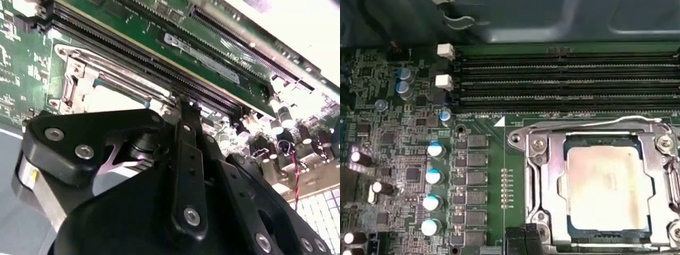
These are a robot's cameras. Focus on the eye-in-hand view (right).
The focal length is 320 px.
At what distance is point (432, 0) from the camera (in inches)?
6.53

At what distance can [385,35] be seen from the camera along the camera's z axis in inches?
7.19

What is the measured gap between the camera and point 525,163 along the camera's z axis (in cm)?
17.9

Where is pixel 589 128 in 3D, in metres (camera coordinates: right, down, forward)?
(0.045, 0.001, 0.183)

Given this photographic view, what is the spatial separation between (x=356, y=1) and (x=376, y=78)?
0.05 metres

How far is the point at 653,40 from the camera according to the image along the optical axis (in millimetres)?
200

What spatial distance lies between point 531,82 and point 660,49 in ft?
0.27

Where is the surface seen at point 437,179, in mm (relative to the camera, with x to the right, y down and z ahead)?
(-39, 28, 171)

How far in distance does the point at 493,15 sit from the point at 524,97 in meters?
0.05

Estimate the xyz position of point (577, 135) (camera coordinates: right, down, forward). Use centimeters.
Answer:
(3.8, 0.4, 18.0)

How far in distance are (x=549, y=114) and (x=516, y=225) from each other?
65 mm

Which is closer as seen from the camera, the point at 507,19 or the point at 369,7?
the point at 369,7

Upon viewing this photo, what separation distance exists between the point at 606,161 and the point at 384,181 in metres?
0.12

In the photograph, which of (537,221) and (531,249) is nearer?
(531,249)

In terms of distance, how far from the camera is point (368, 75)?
199 mm

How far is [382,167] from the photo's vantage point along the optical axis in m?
0.18

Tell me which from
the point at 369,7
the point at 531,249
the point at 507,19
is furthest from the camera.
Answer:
the point at 507,19

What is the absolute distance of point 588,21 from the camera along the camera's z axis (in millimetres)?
185

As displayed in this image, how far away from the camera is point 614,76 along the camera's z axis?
0.630 feet

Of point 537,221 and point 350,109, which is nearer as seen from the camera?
point 537,221

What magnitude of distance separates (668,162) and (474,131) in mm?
109

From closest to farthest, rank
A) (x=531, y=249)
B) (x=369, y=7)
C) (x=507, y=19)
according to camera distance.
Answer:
(x=531, y=249), (x=369, y=7), (x=507, y=19)

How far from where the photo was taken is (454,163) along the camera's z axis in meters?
0.18
